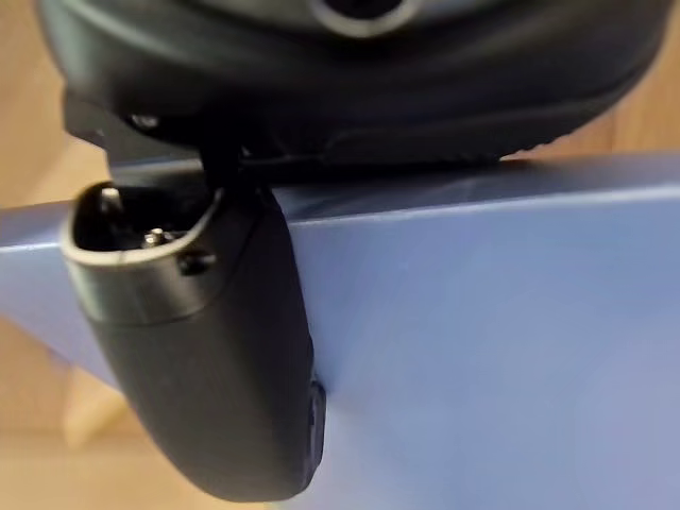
Can you tell how far the point at (606, 241) is from the camera?
a. 4.2 cm
b. 6.8 cm
b
Tell me the distance from the viewpoint to the point at (589, 196).
a. 6.3 cm
b. 4.2 cm
a
How much distance separates the camera from the point at (296, 375)?
a. 32.0 cm
b. 15.6 cm
c. 7.6 cm
c
Work out how far the point at (606, 241) is from the point at (296, 375).
a. 7.4 cm
b. 1.8 cm
c. 0.9 cm
d. 3.6 cm
a
The point at (584, 287): more than 3.5 cm from the lens or not?
a. Yes
b. No
a
At what distance from the camera does the point at (578, 303) appear?
a. 7.7 cm
b. 45.3 cm
c. 13.9 cm
d. 25.1 cm
a
Does the point at (379, 139) fall at a range of less than 10 cm from the camera?
a. No
b. Yes
b
